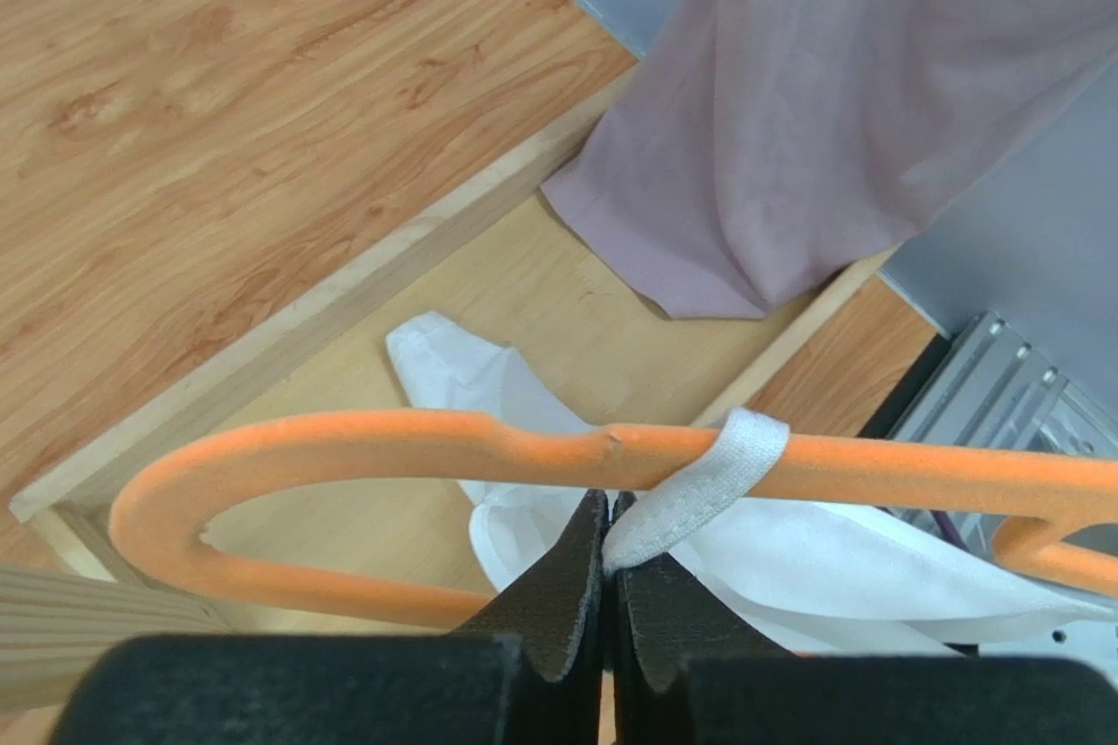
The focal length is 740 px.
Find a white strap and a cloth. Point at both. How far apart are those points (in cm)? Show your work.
White strap: at (698, 493), depth ≈ 10.3 cm
Cloth: at (813, 117), depth ≈ 42.5 cm
Gap in the image plane ≈ 21.1 cm
Depth gap = 42.5 − 10.3 = 32.2 cm
Straight-line distance = √(gap in the image plane² + depth gap²) = √(21.1² + 32.2²) = 38.5 cm
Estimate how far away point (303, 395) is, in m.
0.473
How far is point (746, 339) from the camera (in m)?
0.556
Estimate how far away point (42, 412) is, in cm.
44.0
